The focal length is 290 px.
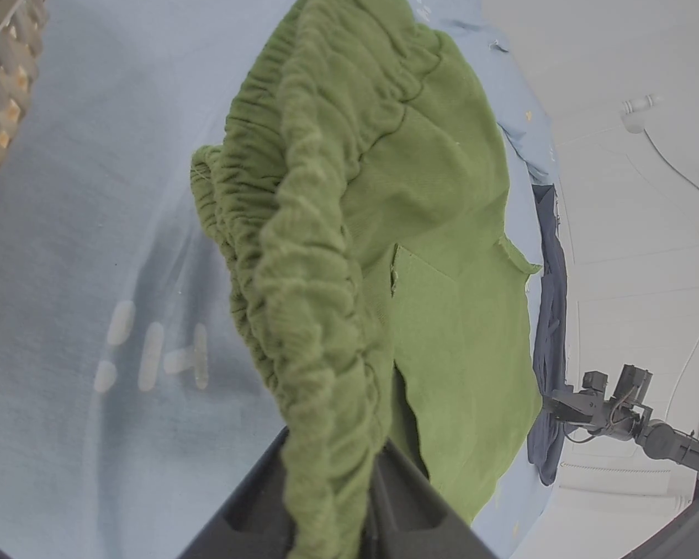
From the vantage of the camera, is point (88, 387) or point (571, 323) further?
point (571, 323)

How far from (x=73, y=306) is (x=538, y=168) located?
0.878 metres

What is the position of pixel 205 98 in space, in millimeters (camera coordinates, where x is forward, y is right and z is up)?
(118, -71, 91)

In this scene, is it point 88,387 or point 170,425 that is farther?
point 170,425

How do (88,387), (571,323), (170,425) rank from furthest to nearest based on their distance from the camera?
(571,323) > (170,425) > (88,387)

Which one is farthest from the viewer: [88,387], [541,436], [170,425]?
[541,436]

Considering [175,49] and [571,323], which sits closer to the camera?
[175,49]

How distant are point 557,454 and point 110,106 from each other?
3.081 feet

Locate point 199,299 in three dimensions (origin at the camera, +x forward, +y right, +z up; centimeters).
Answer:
(11.0, -6.3, -0.9)

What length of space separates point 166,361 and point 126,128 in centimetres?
10.0

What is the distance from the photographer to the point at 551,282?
582 millimetres

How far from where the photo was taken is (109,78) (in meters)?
0.086

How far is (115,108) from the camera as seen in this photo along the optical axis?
0.292 feet

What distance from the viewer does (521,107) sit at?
1.738ft

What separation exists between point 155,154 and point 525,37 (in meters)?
1.788

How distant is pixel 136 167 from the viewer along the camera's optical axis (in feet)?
0.312

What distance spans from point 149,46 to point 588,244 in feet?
3.985

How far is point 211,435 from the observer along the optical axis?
0.348 ft

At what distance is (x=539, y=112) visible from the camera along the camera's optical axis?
2.095 feet

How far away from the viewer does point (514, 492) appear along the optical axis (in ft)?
1.278

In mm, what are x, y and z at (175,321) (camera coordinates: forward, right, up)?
(102, -69, -17)

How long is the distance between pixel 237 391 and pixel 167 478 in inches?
1.94

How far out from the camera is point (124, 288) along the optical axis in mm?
89
